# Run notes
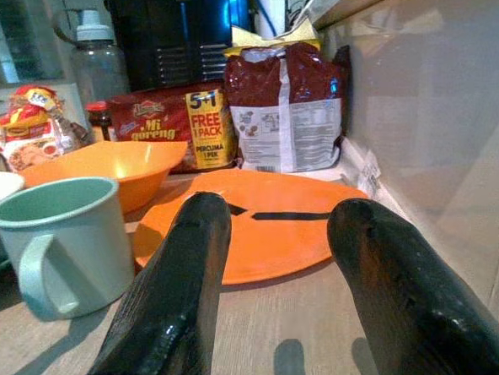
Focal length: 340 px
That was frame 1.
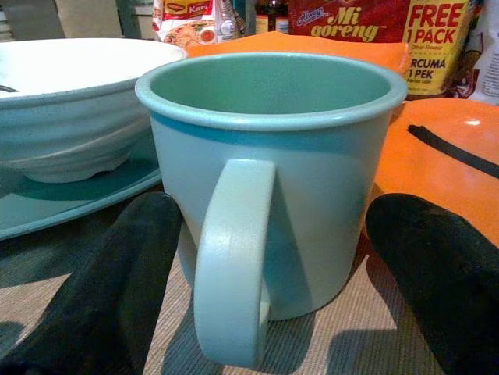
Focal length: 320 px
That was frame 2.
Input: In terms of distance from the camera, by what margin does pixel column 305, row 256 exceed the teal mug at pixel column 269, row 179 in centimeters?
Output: About 2.5cm further away.
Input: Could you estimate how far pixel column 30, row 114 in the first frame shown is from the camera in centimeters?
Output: About 52.5cm from the camera.
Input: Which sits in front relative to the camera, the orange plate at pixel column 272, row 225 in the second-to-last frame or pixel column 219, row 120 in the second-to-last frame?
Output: The orange plate at pixel column 272, row 225 in the second-to-last frame is the nearer one.
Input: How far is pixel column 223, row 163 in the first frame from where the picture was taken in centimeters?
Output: About 52.3cm from the camera.
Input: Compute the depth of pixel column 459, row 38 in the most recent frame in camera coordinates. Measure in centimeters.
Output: It's about 29.9cm away.
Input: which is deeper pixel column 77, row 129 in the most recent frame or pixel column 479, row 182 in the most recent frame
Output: I'd go with pixel column 479, row 182 in the most recent frame.
